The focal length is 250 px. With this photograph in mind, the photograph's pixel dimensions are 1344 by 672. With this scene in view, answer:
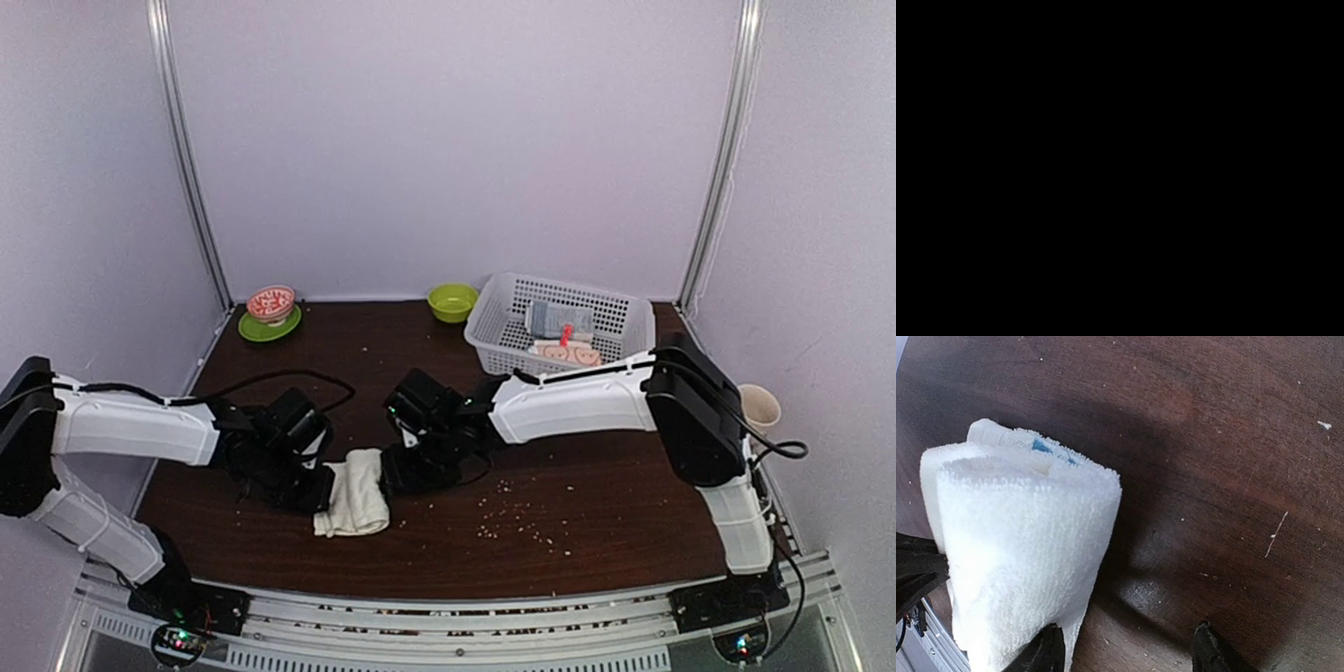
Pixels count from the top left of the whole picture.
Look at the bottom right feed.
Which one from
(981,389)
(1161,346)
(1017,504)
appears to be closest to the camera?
(1017,504)

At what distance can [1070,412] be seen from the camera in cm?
11.0

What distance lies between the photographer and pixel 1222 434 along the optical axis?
0.275 ft

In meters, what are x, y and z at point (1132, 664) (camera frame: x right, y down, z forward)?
(0.006, 0.080, 0.109)

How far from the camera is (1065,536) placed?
0.075 meters

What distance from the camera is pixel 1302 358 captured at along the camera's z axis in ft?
0.217

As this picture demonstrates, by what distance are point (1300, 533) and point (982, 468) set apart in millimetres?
110

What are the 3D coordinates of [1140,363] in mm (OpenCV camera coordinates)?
(8, -58, 94)

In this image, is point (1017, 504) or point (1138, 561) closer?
point (1017, 504)

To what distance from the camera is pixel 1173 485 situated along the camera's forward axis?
0.307 feet

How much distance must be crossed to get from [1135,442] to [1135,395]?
20mm

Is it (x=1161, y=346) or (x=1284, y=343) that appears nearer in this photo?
(x=1284, y=343)

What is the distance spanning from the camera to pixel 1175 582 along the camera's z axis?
0.096m

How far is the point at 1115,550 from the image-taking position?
107 mm

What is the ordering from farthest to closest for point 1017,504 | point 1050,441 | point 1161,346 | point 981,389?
1. point 981,389
2. point 1050,441
3. point 1161,346
4. point 1017,504

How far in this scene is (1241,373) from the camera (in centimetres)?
7.8

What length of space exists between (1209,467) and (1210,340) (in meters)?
0.051

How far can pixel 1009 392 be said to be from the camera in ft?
0.418

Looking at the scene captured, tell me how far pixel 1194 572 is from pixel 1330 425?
0.252ft

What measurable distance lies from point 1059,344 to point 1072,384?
2.7 centimetres

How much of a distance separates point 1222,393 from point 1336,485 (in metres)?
0.054

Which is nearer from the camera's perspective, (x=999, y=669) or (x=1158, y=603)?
(x=999, y=669)

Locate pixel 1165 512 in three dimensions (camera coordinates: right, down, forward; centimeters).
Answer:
(1.8, 0.3, 9.6)
